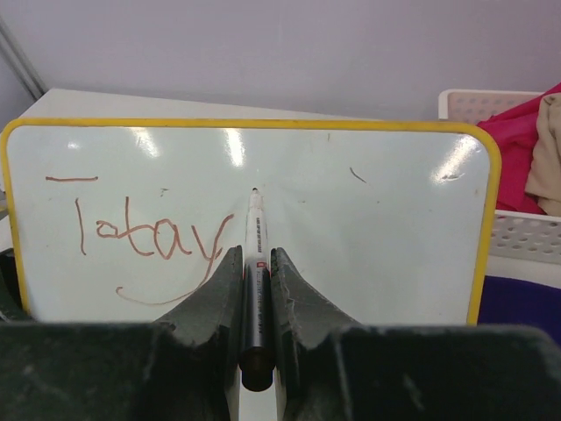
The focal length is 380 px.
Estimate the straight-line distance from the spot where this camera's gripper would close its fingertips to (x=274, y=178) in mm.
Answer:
109

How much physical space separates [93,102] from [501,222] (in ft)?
2.383

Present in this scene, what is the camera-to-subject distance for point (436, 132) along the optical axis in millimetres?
229

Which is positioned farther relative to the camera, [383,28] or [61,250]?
[383,28]

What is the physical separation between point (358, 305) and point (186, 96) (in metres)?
0.587

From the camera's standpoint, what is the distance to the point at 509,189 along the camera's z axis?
421 millimetres

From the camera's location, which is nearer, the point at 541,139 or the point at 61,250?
the point at 61,250

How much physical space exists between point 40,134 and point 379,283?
26.7 cm

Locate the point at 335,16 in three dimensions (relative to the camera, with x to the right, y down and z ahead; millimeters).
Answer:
(75, -270, 529)

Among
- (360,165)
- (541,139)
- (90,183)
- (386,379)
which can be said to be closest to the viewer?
(386,379)

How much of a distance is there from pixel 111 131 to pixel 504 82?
1.698 ft

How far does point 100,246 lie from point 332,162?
0.620 ft

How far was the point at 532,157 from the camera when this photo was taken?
43.1 centimetres

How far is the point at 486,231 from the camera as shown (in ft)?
0.771

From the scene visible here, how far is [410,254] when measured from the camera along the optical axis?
0.244 m

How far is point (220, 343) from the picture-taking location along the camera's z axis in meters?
0.066

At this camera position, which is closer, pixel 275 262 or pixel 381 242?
pixel 275 262

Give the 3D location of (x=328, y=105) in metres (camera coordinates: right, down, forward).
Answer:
(0.079, -0.176, 0.640)

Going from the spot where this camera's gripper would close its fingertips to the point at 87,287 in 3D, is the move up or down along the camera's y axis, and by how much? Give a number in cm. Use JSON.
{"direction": "down", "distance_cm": 4.5}

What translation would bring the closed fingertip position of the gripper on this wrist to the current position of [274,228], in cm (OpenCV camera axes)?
(0.5, -0.5, 10.9)

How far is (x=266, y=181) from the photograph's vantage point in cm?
25.3

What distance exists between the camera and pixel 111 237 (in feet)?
0.934

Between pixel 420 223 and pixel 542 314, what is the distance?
0.231 metres

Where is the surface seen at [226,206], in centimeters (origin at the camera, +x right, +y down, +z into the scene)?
(-3.8, -0.3, 26.1)

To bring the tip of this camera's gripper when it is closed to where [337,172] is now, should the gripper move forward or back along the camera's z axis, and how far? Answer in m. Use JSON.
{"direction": "forward", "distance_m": 0.094}

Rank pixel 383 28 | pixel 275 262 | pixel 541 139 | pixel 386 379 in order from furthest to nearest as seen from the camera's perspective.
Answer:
pixel 383 28 → pixel 541 139 → pixel 275 262 → pixel 386 379

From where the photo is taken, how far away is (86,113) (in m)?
0.710
